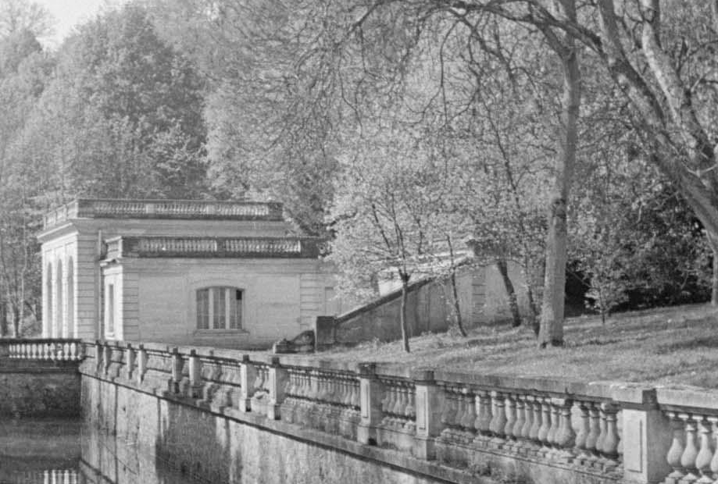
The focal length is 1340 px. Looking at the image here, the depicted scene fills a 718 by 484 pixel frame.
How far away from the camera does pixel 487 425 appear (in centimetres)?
1199

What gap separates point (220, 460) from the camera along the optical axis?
21.0 meters

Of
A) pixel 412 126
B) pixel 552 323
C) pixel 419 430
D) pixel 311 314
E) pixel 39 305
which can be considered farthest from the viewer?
pixel 39 305

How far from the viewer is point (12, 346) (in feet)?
124

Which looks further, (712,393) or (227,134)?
(227,134)

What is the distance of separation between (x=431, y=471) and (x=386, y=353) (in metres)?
17.8

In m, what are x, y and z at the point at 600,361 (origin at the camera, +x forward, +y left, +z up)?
(19.83, -3.45, -1.75)

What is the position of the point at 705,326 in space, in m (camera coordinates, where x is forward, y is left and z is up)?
(21.63, -5.34, -1.35)

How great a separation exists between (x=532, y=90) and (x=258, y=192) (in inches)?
1260

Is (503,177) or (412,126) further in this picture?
(503,177)

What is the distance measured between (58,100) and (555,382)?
1755 inches

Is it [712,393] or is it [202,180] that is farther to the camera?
[202,180]

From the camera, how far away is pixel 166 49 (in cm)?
5402

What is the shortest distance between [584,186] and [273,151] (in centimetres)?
736

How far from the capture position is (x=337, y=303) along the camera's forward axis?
140 feet

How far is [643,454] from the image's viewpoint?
9.20m

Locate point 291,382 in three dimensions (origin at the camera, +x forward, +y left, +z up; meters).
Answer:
(18.06, 0.90, -1.90)

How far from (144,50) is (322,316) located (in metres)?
22.1

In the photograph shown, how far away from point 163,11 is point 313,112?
4311 centimetres

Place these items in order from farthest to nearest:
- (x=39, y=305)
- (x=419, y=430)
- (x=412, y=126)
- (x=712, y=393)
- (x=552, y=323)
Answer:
(x=39, y=305) > (x=552, y=323) > (x=412, y=126) > (x=419, y=430) > (x=712, y=393)

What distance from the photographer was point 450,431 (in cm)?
1270

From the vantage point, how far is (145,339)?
3977cm

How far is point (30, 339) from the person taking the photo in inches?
1414
